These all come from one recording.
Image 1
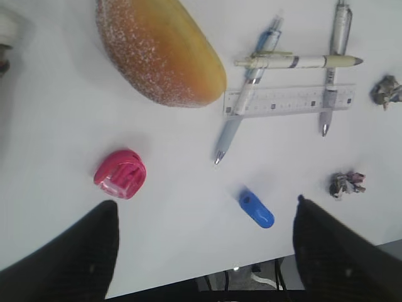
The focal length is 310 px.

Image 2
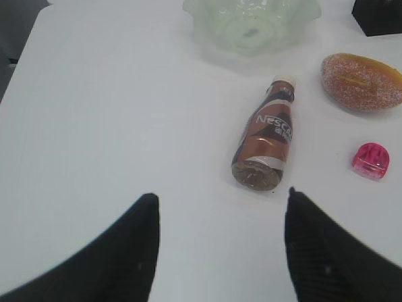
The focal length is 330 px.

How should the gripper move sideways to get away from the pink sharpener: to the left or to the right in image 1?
right
